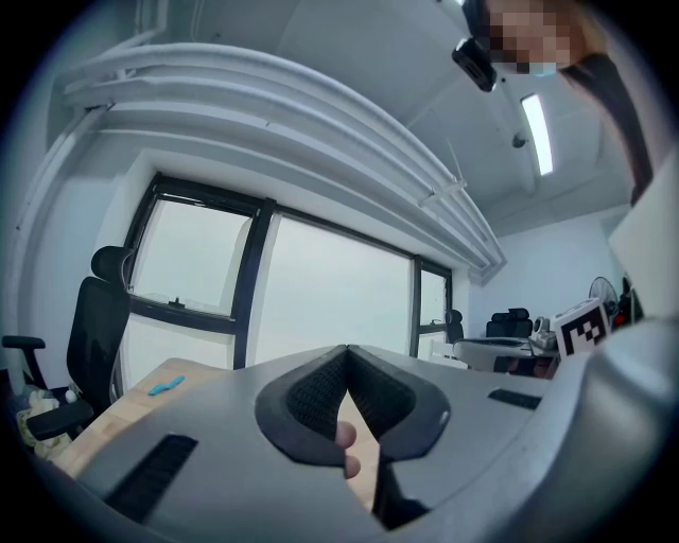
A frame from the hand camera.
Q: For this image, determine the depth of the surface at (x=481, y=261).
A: It's roughly 88.4 inches from the lens.
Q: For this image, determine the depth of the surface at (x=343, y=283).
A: It's roughly 52.3 inches from the lens.
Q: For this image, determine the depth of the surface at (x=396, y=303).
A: It's roughly 63.0 inches from the lens.
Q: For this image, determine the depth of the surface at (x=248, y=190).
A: It's roughly 37.2 inches from the lens.
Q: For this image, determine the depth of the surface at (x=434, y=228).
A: It's roughly 61.7 inches from the lens.
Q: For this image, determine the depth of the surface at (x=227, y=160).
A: It's roughly 27.5 inches from the lens.
